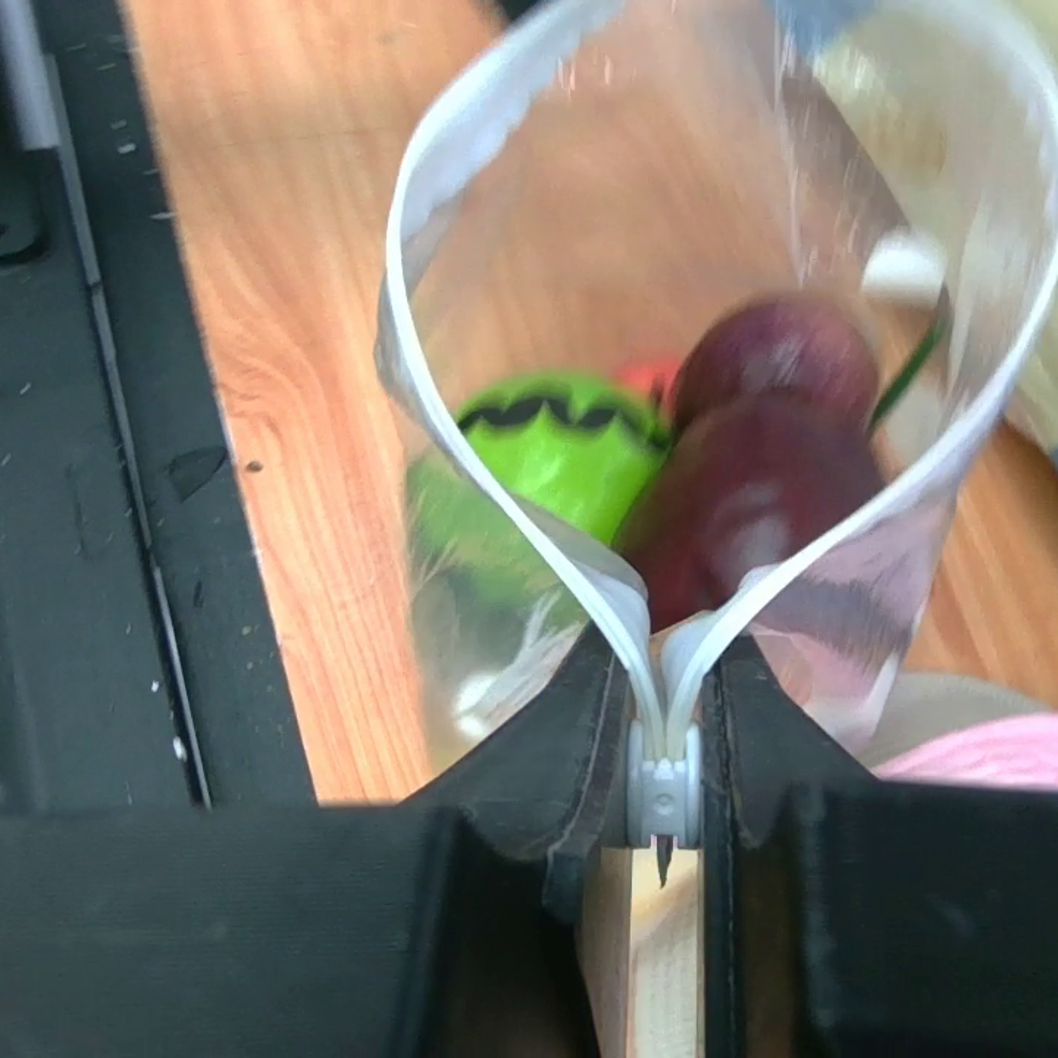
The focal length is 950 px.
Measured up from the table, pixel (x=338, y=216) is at 0.0 centimetres.
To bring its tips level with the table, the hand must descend 22.6 centimetres.
